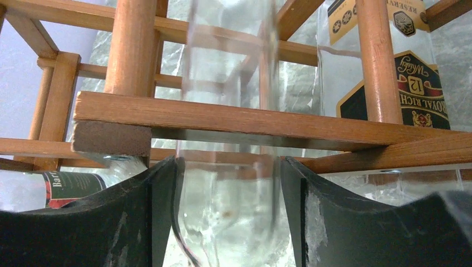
(1) Which half of the frame is the worse place to drop a tool that must not touch the bottle at <35, 190>, right or left?
[A] left
[B] right
Solution: [A]
(2) In the camera view, is neither 'the gripper is left of the bottle at <35, 190>' nor 'the bottle at <35, 190> is right of the gripper' false?
[A] no
[B] yes
Solution: [A]
